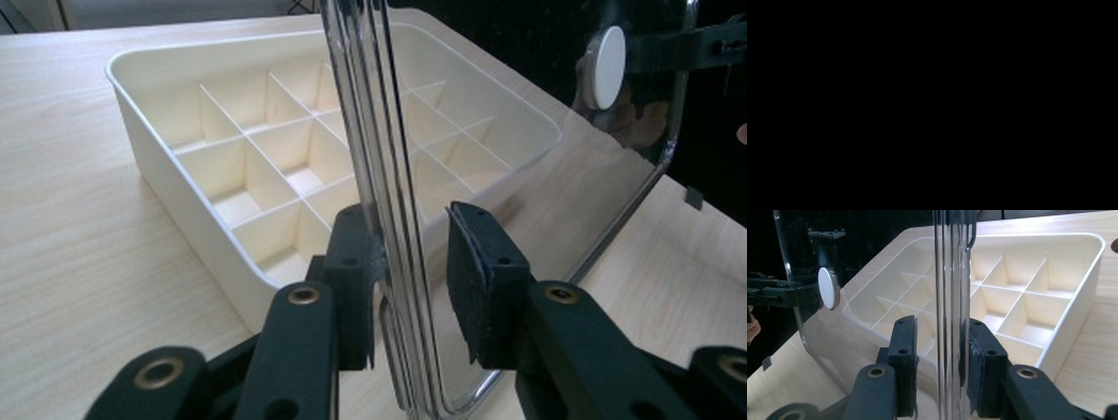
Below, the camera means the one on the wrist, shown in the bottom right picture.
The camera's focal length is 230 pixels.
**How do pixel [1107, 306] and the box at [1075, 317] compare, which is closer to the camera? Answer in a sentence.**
Comparing how far pixel [1107, 306] and the box at [1075, 317] are from the camera, the nearer is the box at [1075, 317].

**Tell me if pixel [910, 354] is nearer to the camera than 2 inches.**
No

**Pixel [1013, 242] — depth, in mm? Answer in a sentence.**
Seen from the camera, pixel [1013, 242] lies at a depth of 305 millimetres.

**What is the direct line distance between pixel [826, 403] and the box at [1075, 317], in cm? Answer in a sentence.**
The real-world distance between pixel [826, 403] and the box at [1075, 317] is approximately 34.5 centimetres.

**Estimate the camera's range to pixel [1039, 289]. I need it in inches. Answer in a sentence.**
From where the picture was taken, pixel [1039, 289] is about 11.7 inches away.

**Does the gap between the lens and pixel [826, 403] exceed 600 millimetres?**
No

